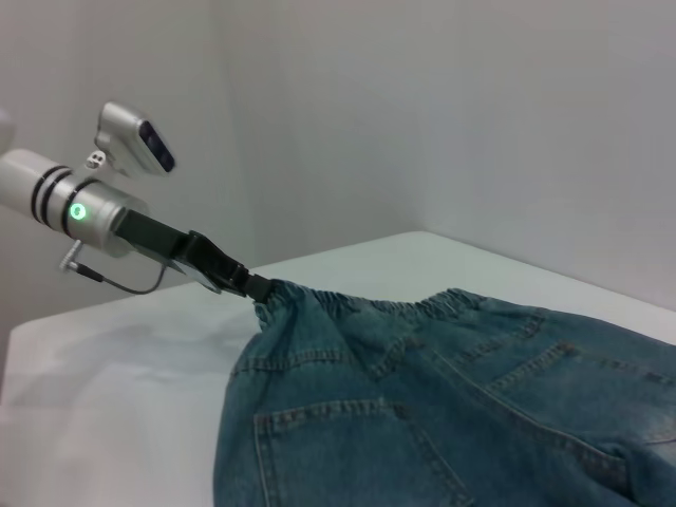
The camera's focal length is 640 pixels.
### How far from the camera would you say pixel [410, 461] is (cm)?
roughly 41.9 cm

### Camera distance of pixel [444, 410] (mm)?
roughly 474 mm

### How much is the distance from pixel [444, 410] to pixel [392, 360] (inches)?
roughly 3.4 in

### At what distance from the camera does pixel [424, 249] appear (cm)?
roughly 87.6 cm

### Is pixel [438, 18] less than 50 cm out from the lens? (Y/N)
N

